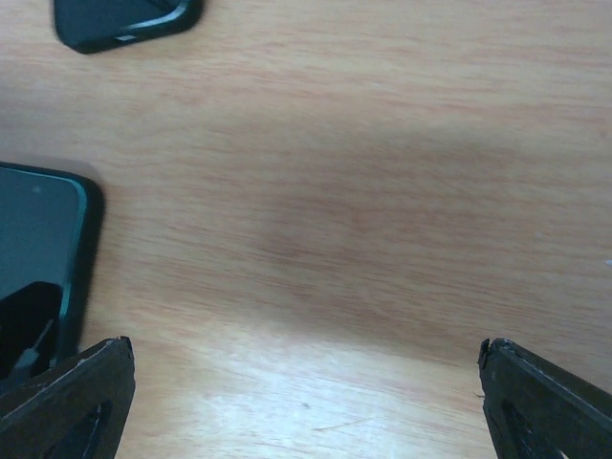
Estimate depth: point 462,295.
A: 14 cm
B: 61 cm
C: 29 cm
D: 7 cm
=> A: 14 cm
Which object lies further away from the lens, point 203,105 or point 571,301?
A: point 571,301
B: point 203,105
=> B: point 203,105
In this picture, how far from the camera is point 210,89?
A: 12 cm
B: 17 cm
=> B: 17 cm
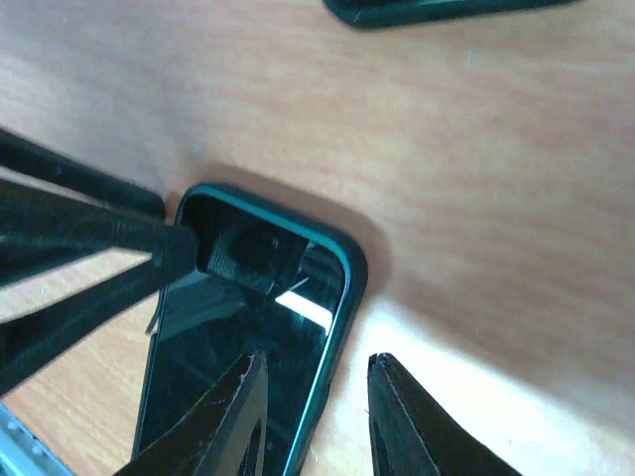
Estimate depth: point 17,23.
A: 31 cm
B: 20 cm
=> B: 20 cm
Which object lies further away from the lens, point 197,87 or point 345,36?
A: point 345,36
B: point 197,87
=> B: point 197,87
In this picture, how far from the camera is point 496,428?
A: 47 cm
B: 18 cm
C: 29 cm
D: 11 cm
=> D: 11 cm
